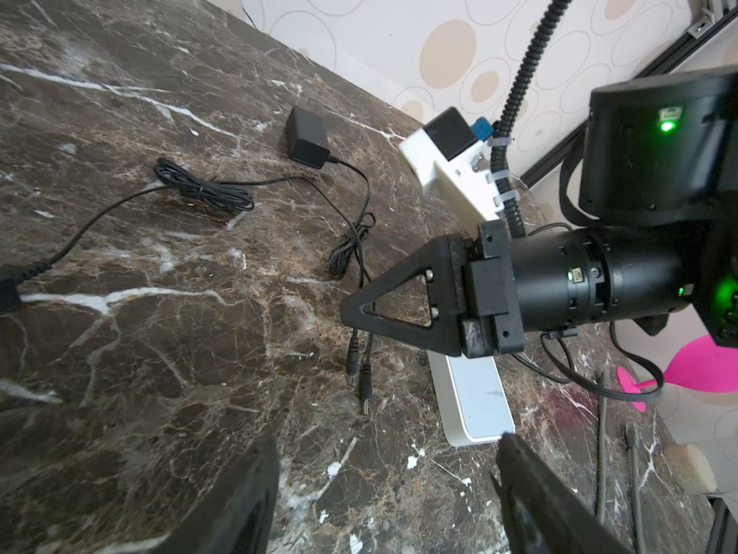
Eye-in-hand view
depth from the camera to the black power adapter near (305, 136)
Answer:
0.30 meters
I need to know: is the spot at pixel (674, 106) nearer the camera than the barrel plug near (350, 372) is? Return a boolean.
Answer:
true
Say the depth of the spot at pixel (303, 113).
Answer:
0.32 meters
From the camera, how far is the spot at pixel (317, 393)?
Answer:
0.21 meters
